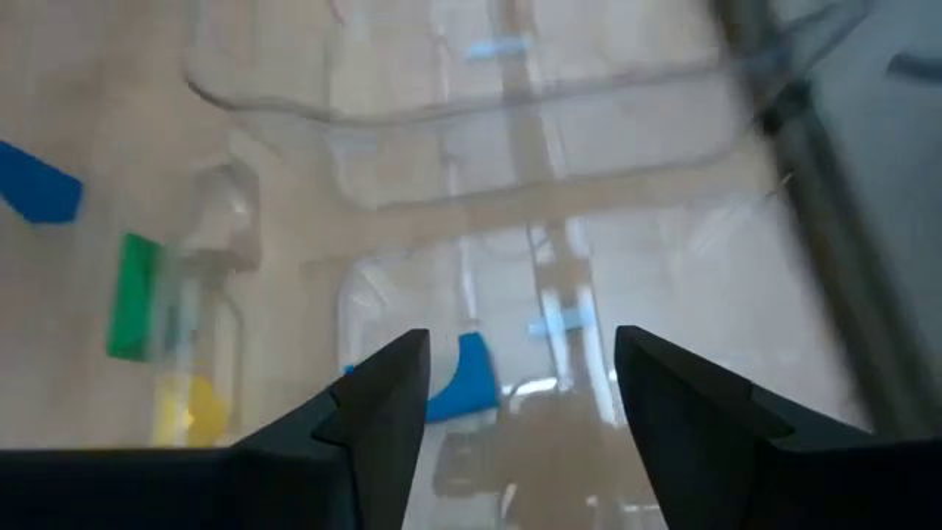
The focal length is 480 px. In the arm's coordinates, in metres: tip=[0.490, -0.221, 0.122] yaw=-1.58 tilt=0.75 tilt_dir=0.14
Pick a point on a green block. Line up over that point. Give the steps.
Green block: pixel (128, 333)
Where the gripper would land: (532, 403)
Offset right in the picture ≈ -0.186 m
Offset up in the picture ≈ 0.030 m
Picture right, in the arm's axes = (cos(yaw), sin(yaw)) = (cos(-1.58), sin(-1.58)) = (-0.009, -1.000)
Picture up, in the arm's axes = (-sin(yaw), cos(yaw)) = (1.000, -0.009)
Move = offset right × picture right + offset up × picture up = -0.186 × (-0.009, -1.000) + 0.030 × (1.000, -0.009) = (0.032, 0.186) m
New position = tip + move = (0.490, -0.221) + (0.032, 0.186) = (0.522, -0.035) m
Length of the move = √(0.032² + 0.186²) = 0.189 m
Lined up before the move (within 0.02 m)? 0.189 ≥ 0.02, so no
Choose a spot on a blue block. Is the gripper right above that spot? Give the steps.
Blue block: pixel (40, 190)
Where the gripper would land: (532, 403)
Offset right in the picture ≈ -0.269 m
Offset up in the picture ≈ 0.115 m
Picture right, in the arm's axes = (cos(yaw), sin(yaw)) = (cos(-1.58), sin(-1.58)) = (-0.009, -1.000)
Picture up, in the arm's axes = (-sin(yaw), cos(yaw)) = (1.000, -0.009)
Move = offset right × picture right + offset up × picture up = -0.269 × (-0.009, -1.000) + 0.115 × (1.000, -0.009) = (0.117, 0.268) m
New position = tip + move = (0.490, -0.221) + (0.117, 0.268) = (0.607, 0.047) m
Length of the move = √(0.117² + 0.268²) = 0.292 m
Lined up (within 0.02 m)? 0.292 ≥ 0.02, so no
